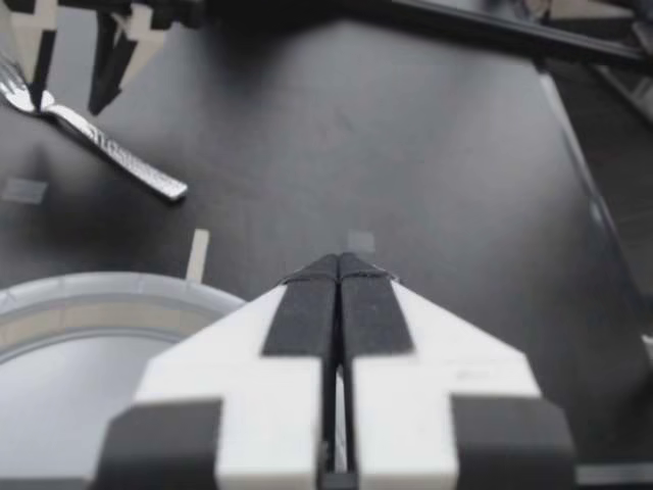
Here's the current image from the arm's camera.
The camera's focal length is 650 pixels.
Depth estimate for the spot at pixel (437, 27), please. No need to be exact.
63 cm
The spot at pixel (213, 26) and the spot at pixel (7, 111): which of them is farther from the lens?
the spot at pixel (213, 26)
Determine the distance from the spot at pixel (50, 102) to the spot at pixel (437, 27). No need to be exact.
37 cm
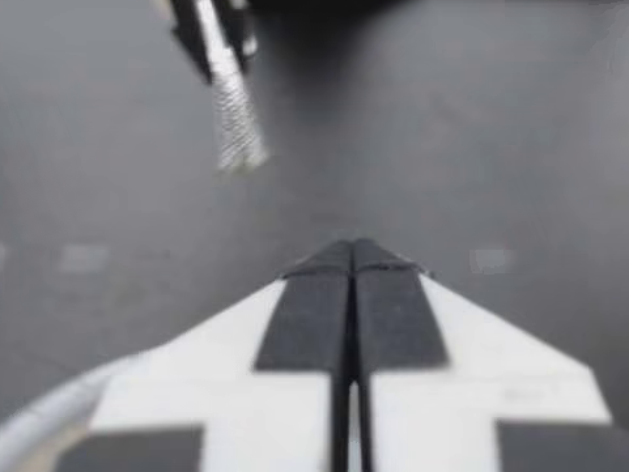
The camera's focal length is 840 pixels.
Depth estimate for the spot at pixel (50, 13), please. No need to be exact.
55 cm
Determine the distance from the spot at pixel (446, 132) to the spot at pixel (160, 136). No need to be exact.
16 cm
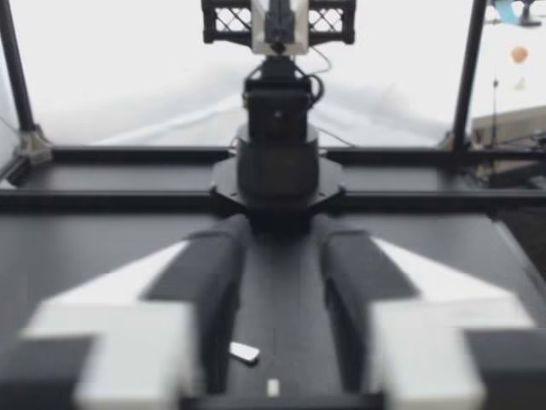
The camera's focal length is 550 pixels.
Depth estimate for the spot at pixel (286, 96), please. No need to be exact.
56 cm
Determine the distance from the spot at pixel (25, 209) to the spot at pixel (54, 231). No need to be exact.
7 cm
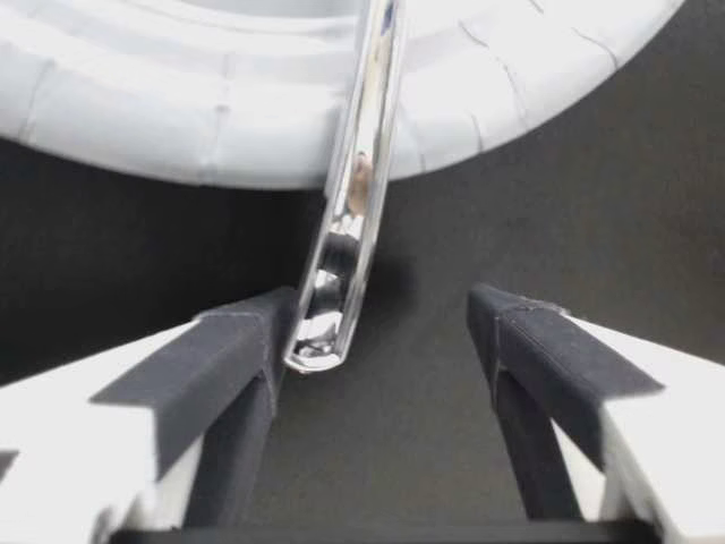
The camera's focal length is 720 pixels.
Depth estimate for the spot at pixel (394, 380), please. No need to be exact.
18 cm
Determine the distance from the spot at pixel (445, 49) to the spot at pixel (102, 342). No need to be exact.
10 cm
